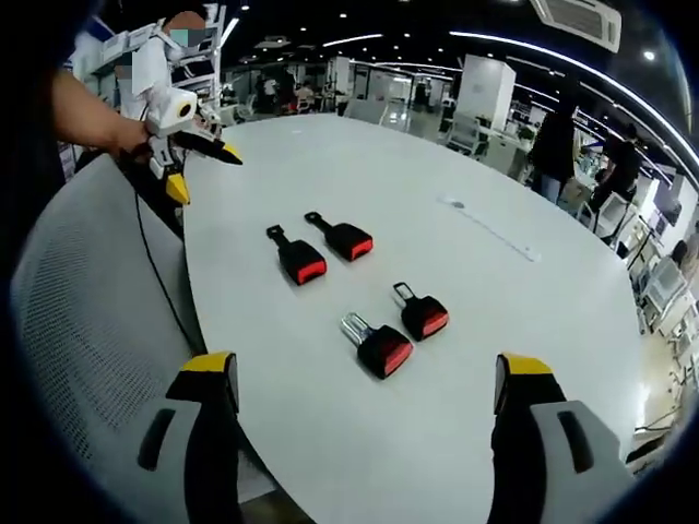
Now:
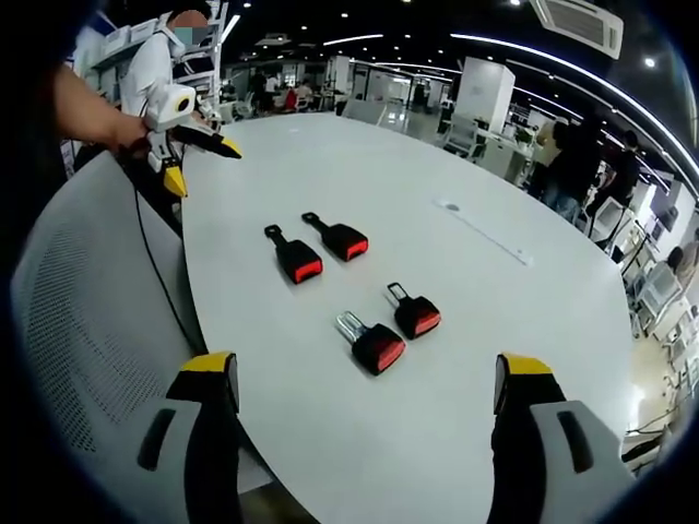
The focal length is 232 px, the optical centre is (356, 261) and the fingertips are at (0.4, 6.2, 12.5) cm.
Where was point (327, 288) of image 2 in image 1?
[331, 289]
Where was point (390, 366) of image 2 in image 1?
[397, 369]
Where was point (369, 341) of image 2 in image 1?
[376, 343]
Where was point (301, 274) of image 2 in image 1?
[305, 275]
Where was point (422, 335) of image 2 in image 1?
[429, 336]
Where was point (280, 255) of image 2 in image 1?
[282, 257]
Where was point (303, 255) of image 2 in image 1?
[306, 256]
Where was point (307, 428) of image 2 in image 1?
[311, 433]
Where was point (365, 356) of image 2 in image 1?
[371, 359]
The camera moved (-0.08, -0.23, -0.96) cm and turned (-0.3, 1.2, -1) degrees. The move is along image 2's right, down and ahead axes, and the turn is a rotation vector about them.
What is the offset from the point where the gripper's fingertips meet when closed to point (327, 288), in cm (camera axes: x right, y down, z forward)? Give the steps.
Same point in image 1: (331, 289)
Lens distortion: small
Without the rotation = (331, 289) rotated by (0.3, -1.2, 1) degrees = (326, 287)
Shift in x = 326 - 327 = -1 px, too small to triangulate
Estimated depth ≈ 34.7 cm
Right of the camera ≈ -4.5 cm
Down from the camera ≈ 4.1 cm
Offset = (right, down, depth) - fingertips = (-4.5, 4.1, 34.7) - (0.4, 6.2, 12.5) = (-4.9, -2.1, 22.2) cm
Would the fingertips close on that exact spot? no
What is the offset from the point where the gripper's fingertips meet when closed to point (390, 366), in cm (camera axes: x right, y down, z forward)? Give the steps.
Same point in image 1: (397, 369)
Lens distortion: small
Without the rotation = (397, 369) rotated by (0.3, -1.2, 1) degrees = (390, 368)
Shift in y = 368 - 366 = 2 px, too small to triangulate
Estimated depth ≈ 26.4 cm
Right of the camera ≈ 4.2 cm
Down from the camera ≈ 13.0 cm
Offset = (right, down, depth) - fingertips = (4.2, 13.0, 26.4) - (0.4, 6.2, 12.5) = (3.8, 6.8, 13.9) cm
Would the fingertips close on that exact spot? no
